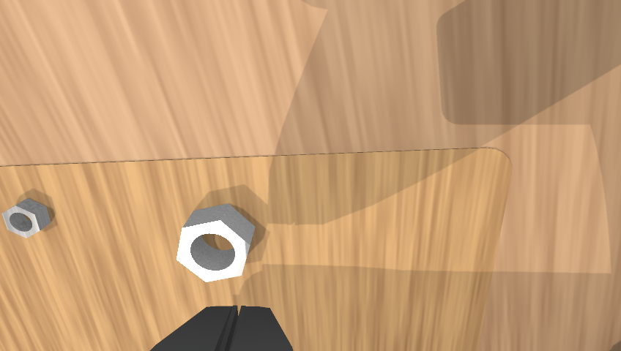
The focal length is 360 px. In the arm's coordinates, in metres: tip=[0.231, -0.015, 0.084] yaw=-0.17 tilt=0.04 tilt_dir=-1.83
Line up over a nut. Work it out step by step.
Nut: at (209, 256)
Where the gripper would land: (254, 256)
Error right in the image: about -0.014 m
Error up in the image: about 0.004 m
Image right, in the arm's axes = (cos(yaw), sin(yaw)) = (cos(-0.17), sin(-0.17)) = (0.986, -0.169)
Image up, in the arm's axes = (-sin(yaw), cos(yaw)) = (0.169, 0.986)
Move = error right * image right + error up * image up = -0.014 * (0.986, -0.169) + 0.004 * (0.169, 0.986) = (-0.013, 0.006) m
Target = tip + move = (0.231, -0.015) + (-0.013, 0.006) = (0.218, -0.009) m
Length of the move = sqrt((-0.013)^2 + 0.006^2) = 0.014 m
Already lined up (within 0.02 m)? 0.014 < 0.02, so yes
